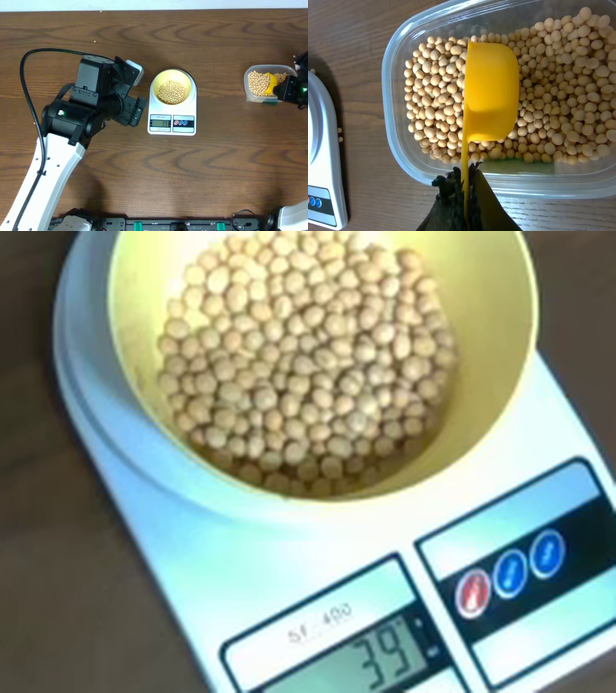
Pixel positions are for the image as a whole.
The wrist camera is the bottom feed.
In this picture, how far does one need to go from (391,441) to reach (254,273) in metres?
0.069

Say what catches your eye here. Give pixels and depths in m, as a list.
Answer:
- flat white scale [349,664]: 0.310 m
- glossy yellow-green bowl [498,259]: 0.294 m

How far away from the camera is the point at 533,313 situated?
27.9 cm

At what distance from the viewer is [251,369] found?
30.1 centimetres

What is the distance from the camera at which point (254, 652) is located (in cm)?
30.4

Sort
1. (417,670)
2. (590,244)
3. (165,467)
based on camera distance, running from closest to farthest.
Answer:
(165,467), (417,670), (590,244)

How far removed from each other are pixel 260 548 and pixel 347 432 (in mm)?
47

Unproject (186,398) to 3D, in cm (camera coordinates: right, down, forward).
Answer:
(-3.8, -1.9, 29.6)

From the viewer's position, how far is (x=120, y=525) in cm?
33.1

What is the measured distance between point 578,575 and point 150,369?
0.157 meters

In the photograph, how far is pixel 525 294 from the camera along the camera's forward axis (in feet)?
0.932

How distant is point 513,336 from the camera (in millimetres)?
286

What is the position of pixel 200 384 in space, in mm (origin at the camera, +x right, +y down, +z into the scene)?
(-34, -23, 298)

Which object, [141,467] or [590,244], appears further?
[590,244]

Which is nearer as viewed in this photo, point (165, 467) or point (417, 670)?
point (165, 467)

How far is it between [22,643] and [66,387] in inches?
3.42

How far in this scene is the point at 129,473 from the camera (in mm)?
311

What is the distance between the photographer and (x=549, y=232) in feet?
1.277
